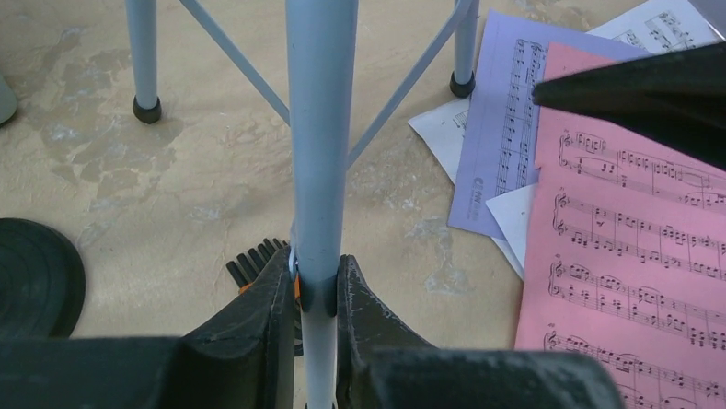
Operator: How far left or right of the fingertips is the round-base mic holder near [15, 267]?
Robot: left by 194 millimeters
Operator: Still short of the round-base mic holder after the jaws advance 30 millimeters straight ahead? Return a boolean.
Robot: true
